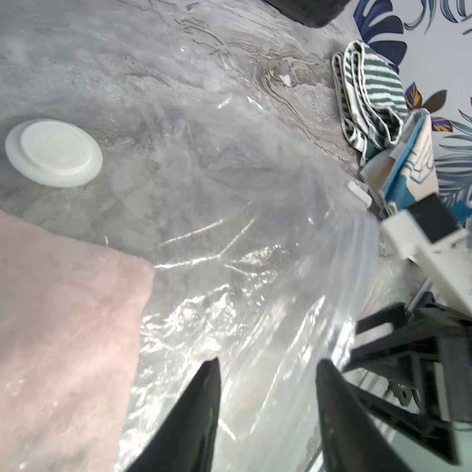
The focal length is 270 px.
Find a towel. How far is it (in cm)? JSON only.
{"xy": [368, 85], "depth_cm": 46.1}
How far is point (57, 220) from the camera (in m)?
0.20
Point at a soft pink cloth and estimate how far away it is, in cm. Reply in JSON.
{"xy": [19, 304], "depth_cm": 17.6}
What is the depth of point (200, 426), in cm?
7.3
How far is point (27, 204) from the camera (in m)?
0.19
